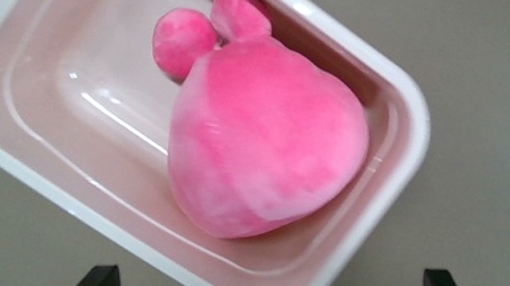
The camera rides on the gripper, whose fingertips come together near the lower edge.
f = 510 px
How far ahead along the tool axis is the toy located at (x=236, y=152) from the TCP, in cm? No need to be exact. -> 21
